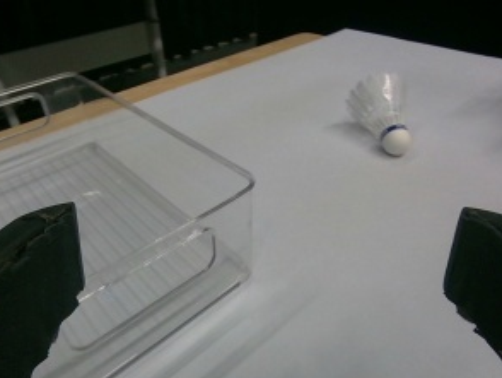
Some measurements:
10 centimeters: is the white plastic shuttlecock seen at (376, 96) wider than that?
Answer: No
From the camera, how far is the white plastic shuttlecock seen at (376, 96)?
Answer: Approximately 36.7 centimeters
